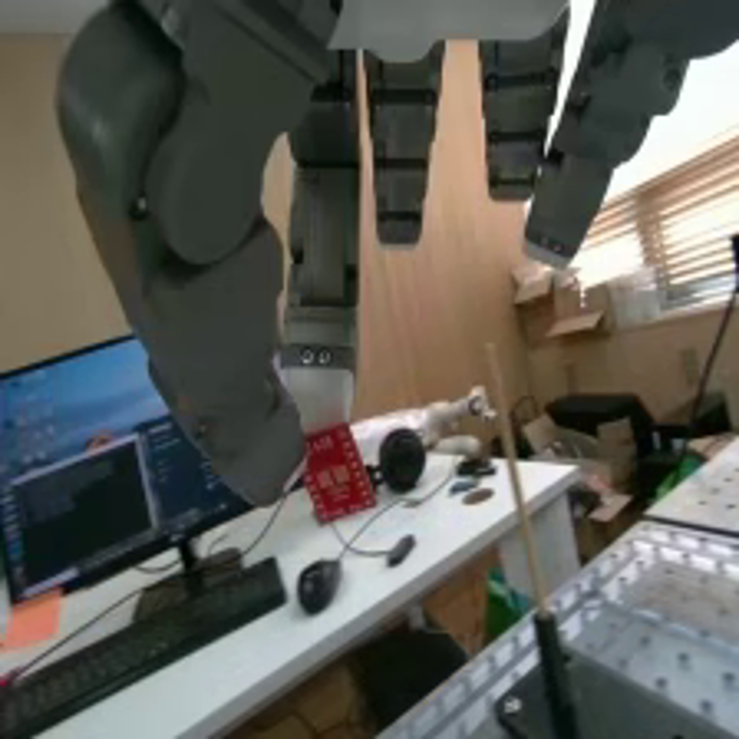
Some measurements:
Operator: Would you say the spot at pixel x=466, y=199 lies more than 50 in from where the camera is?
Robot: Yes
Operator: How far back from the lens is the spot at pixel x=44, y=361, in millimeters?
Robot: 844 mm
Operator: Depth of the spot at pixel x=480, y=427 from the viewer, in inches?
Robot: 128.9 in
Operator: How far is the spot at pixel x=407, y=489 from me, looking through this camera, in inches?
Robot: 39.6 in
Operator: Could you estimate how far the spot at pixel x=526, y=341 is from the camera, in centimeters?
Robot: 351.5 cm
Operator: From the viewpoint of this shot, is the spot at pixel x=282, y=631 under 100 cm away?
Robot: Yes
